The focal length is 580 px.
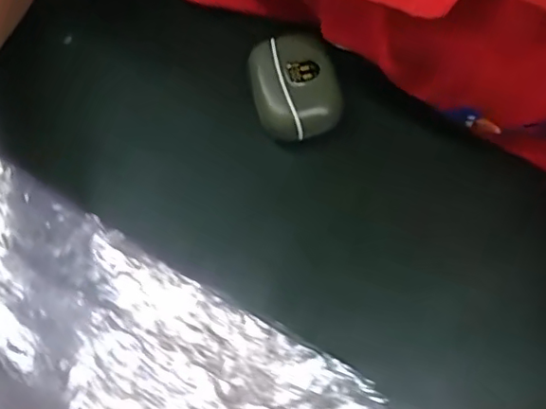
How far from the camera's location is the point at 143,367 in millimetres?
278

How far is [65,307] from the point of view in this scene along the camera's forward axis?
29.4 cm

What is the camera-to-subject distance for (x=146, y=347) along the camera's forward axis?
28.2 centimetres

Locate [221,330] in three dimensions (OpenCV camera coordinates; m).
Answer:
(-0.025, 0.062, 0.285)

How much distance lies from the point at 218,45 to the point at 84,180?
11.9 centimetres

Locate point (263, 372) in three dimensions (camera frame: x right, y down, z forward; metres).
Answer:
(-0.005, 0.081, 0.277)

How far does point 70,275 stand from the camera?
0.983 ft

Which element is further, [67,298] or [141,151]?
[141,151]

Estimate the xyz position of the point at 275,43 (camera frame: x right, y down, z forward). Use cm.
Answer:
(0.1, -8.8, 31.3)

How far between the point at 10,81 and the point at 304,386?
0.238 meters

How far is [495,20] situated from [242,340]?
0.591ft

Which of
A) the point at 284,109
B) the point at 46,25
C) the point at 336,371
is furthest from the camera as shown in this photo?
the point at 46,25

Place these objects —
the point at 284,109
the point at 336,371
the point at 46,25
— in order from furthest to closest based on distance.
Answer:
the point at 46,25 → the point at 284,109 → the point at 336,371

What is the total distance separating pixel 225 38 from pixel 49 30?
106mm

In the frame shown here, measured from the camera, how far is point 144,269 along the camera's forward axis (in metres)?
0.294

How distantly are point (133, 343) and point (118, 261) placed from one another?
0.044 m

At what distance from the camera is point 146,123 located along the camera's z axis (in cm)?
36.3

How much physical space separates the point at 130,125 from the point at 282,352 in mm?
173

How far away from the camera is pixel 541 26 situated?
0.209 meters

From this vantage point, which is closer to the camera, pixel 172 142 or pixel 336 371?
pixel 336 371

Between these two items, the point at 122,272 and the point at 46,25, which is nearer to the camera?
the point at 122,272

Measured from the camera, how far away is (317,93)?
0.305 meters

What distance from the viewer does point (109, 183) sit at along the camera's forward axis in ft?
1.158
